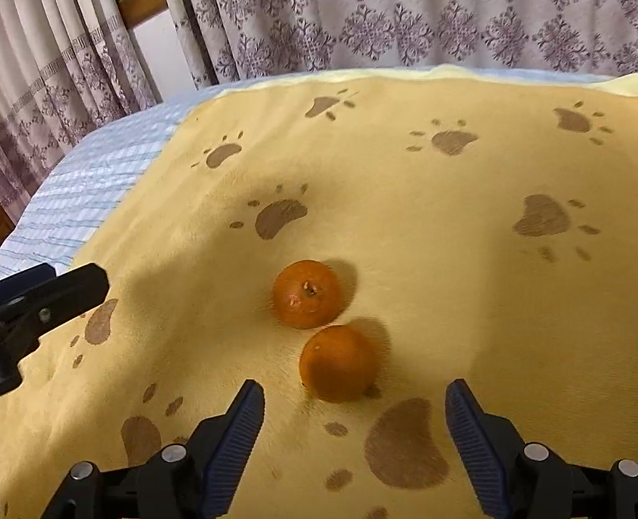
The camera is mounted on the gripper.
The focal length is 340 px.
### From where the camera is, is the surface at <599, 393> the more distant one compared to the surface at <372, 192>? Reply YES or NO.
NO

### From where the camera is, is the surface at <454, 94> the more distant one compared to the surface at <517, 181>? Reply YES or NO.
YES

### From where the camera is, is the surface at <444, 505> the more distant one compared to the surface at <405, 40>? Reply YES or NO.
NO

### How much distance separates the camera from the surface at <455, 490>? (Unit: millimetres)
Looks like 109 mm.

